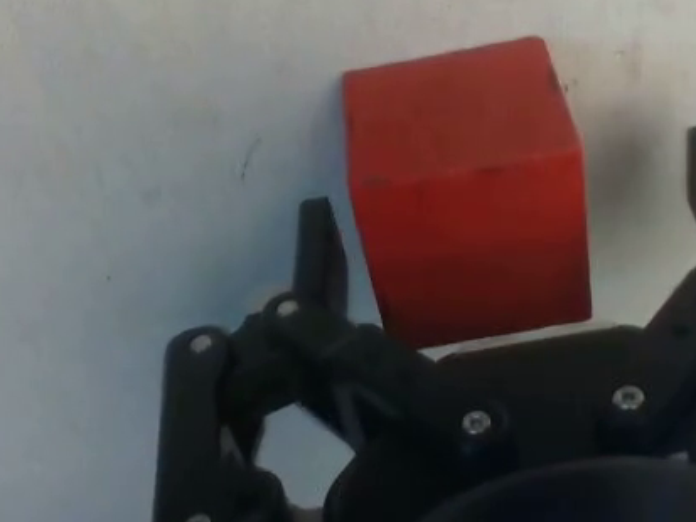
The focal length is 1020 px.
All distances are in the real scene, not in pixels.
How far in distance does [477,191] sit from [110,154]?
3.97 inches

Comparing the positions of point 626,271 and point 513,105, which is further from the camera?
point 626,271

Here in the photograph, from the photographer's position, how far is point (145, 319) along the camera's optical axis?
11.76 inches

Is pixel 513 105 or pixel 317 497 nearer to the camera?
pixel 513 105

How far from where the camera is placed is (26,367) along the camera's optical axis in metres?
0.31

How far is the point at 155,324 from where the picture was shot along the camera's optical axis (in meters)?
0.30

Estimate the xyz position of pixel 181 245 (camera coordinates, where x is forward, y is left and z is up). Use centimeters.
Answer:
(28.2, 4.5, 0.4)

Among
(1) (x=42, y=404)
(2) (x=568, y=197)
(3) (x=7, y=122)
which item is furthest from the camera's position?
(1) (x=42, y=404)

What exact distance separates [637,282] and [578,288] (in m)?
0.07

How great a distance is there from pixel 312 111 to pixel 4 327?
11.4cm

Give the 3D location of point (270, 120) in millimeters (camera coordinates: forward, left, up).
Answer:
(259, 19, 35)

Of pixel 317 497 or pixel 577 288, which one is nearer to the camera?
pixel 577 288

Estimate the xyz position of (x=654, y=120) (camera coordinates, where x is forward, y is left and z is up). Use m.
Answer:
(0.262, -0.078, 0.036)

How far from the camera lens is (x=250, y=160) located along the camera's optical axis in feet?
0.87

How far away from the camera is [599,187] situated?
10.81 inches

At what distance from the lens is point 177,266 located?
287 mm

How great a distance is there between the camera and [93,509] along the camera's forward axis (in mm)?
353

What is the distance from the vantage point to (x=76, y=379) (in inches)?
12.32

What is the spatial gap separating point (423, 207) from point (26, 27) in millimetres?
102

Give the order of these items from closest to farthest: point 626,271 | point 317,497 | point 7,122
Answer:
point 7,122
point 626,271
point 317,497

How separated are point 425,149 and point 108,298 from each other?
11.7cm

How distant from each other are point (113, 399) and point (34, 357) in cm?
2.7

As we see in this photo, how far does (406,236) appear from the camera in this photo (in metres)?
0.22
